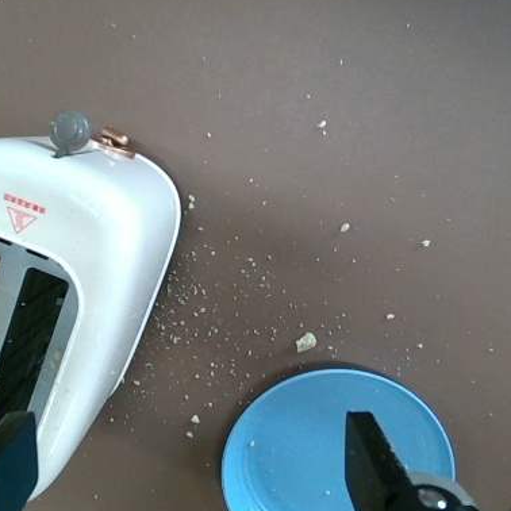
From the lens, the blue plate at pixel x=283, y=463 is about 0.47 meters away.
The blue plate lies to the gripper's right.
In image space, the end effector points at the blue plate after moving down.
